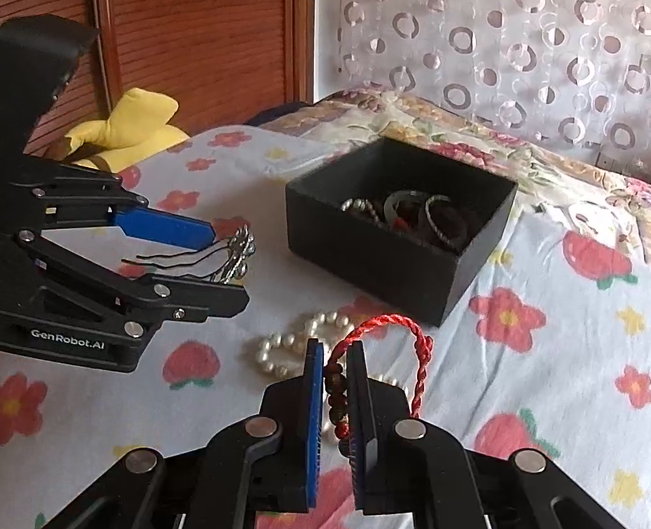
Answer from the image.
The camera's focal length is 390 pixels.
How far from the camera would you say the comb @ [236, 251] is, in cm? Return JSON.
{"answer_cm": 19.7}
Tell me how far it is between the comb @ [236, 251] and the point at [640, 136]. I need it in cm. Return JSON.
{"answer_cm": 213.1}
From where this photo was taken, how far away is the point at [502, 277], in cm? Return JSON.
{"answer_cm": 26.9}
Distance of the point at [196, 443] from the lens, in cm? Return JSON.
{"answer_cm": 17.5}
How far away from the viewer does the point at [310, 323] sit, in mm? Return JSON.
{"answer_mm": 232}
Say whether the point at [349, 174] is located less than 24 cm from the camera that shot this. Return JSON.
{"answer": false}
